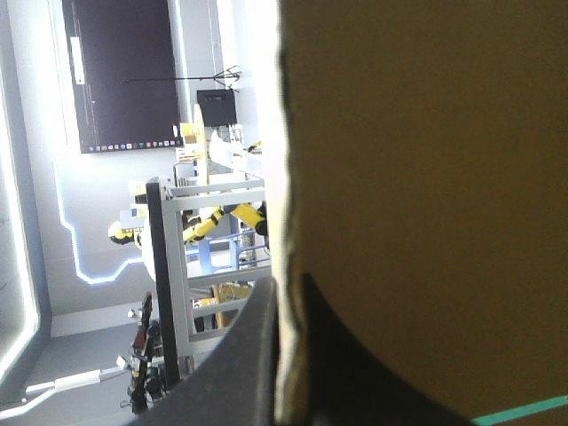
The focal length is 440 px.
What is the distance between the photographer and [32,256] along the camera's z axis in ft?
13.44

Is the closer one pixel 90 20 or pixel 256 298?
pixel 256 298

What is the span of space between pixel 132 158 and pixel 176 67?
3.125 feet

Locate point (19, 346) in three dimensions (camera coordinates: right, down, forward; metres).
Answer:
(-2.329, 1.388, 3.954)

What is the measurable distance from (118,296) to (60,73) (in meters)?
2.18

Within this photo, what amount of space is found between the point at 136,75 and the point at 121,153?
0.73 m

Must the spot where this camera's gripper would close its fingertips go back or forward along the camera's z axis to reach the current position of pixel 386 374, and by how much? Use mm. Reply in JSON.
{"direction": "back", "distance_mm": 49}

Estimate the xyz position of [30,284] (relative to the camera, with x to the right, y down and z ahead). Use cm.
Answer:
(-230.9, 86.4, 410.1)

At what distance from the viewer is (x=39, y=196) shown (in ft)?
13.31

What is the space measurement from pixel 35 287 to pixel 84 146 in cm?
141.1

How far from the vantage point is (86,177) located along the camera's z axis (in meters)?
4.11

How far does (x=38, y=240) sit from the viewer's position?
418.5 centimetres

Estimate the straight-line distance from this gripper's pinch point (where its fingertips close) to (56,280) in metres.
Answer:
4.72

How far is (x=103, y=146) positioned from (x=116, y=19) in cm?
114.6

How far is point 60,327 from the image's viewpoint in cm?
430.8

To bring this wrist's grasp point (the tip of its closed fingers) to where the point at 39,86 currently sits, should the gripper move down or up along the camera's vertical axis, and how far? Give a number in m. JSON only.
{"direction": "up", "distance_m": 0.957}

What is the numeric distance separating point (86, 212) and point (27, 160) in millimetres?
693

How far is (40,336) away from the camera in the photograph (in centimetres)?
418.4

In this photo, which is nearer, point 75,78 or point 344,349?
point 344,349

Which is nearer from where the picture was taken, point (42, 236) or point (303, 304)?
point (303, 304)

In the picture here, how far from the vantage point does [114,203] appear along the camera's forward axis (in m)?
4.21

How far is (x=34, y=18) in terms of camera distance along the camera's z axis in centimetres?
382.6

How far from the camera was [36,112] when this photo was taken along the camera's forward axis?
12.931 feet

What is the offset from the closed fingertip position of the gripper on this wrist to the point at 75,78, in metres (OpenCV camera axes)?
(-1.807, -1.027, 3.790)

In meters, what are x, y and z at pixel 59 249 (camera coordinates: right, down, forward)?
(-2.082, 0.555, 4.181)
